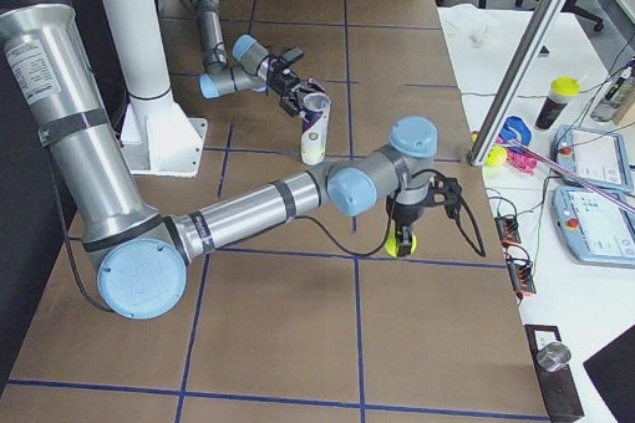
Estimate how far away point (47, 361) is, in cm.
106.4
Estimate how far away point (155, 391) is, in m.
1.025
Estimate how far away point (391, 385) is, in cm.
103.5
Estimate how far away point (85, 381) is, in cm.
103.9
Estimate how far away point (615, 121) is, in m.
1.712
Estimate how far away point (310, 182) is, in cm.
84.9
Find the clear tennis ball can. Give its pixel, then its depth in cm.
(316, 110), 128.8 cm
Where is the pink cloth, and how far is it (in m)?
(524, 162), 1.572 m
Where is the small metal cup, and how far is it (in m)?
(552, 357), 1.081 m
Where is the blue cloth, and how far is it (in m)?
(514, 128), 1.687 m
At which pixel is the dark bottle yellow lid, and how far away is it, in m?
(562, 88), 1.563 m
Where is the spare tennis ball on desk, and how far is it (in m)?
(496, 157), 1.545 m
